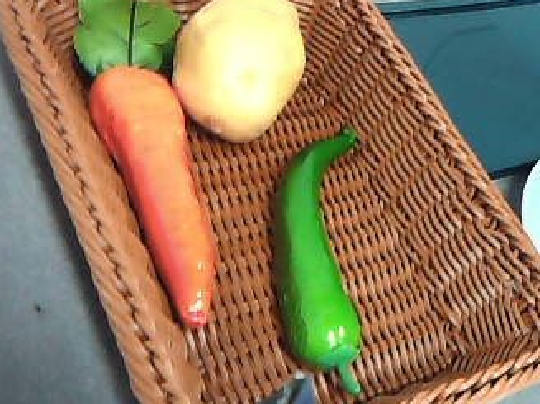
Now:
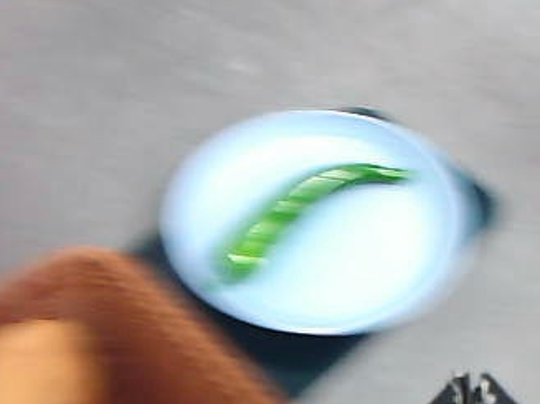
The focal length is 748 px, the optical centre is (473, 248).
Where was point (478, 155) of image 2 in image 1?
out of view
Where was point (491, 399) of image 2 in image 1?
on the gripper
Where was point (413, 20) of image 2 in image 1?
out of view
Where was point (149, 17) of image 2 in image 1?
out of view
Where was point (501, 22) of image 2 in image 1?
out of view
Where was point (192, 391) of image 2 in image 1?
[393, 128]
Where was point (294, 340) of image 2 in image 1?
hidden
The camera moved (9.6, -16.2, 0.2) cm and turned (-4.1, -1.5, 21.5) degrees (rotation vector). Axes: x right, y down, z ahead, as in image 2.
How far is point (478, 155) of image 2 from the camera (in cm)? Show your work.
Match in image 1: out of view, so can't triangulate
Depth by eye ~ 62.2 cm
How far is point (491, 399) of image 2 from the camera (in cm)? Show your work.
Match in image 1: it moves with the camera, so can't triangulate
Depth by eye ~ 11.9 cm
